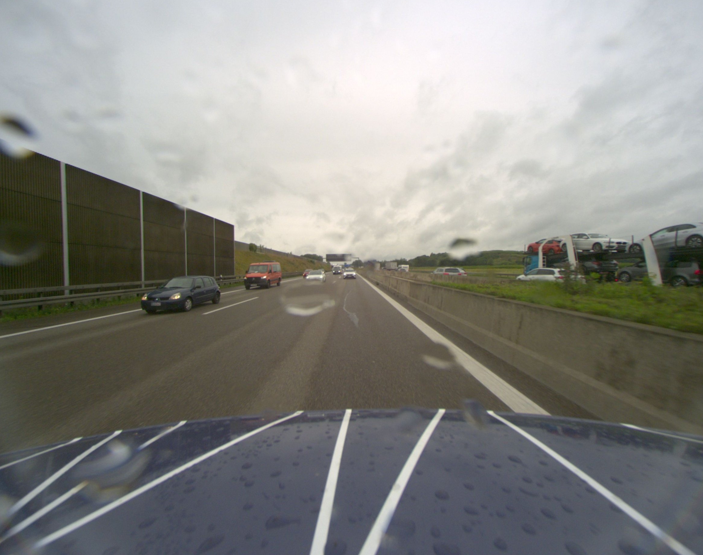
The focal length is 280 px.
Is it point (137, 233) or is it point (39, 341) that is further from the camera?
point (137, 233)

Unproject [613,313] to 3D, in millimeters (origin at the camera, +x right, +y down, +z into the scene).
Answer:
(4018, 550, 4283)

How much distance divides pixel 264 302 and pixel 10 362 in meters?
9.13

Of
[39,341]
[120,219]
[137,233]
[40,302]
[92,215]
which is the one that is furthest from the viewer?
[137,233]

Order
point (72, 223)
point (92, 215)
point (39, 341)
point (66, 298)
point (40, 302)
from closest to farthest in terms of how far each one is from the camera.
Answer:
point (39, 341), point (40, 302), point (66, 298), point (72, 223), point (92, 215)

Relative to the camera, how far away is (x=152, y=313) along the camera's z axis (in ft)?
35.7

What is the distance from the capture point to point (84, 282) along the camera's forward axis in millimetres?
14457

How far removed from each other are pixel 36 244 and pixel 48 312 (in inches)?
130

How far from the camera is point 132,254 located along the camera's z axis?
17628 mm

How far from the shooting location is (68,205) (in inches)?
535

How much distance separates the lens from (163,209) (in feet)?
67.3

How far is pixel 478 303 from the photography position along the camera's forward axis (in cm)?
564

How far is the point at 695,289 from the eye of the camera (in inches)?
510

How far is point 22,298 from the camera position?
11.7 m

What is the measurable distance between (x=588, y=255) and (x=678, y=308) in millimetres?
18629

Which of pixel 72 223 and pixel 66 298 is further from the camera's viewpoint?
pixel 72 223

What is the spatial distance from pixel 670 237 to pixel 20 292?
29.7 m

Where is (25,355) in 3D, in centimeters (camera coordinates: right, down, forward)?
(-718, 171, 604)

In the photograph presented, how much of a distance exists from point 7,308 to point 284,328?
1112 cm

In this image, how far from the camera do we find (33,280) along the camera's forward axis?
12.1 m

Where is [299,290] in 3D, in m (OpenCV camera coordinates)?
(-4.01, 1.00, 21.21)

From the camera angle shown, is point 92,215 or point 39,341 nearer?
point 39,341

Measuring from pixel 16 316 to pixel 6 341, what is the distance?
4.73m
